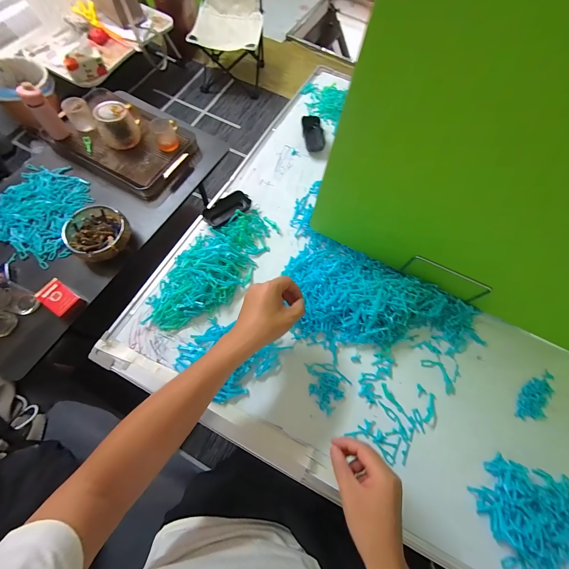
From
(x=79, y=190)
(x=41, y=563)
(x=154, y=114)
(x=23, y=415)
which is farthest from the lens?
(x=154, y=114)

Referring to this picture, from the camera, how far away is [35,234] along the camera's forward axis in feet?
2.266

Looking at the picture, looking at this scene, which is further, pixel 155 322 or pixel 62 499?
pixel 155 322

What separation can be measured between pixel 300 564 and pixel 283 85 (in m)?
1.906

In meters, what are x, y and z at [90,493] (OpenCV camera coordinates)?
(-0.205, 0.220, 0.287)

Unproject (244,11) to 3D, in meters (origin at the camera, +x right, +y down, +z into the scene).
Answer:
(-0.197, -1.360, 1.351)

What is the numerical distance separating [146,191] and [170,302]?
40.2 centimetres

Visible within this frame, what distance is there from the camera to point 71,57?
3.361 feet

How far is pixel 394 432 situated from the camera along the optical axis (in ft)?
1.515

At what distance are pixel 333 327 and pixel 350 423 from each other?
166 millimetres

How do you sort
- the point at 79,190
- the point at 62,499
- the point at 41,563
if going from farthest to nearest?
the point at 79,190 > the point at 62,499 > the point at 41,563

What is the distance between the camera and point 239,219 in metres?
0.578

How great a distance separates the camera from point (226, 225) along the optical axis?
0.582 metres

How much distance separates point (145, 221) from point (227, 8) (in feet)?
4.495

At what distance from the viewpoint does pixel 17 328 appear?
0.619m

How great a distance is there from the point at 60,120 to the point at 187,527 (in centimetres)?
100.2

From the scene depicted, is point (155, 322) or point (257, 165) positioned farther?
point (257, 165)

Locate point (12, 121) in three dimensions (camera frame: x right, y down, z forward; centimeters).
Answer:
(-120.3, -71.9, 120.0)

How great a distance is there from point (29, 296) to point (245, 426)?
2.050 ft

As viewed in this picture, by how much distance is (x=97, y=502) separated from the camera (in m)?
0.289

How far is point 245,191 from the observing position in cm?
64.5

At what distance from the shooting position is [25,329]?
24.28 inches

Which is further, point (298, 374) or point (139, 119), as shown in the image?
point (139, 119)
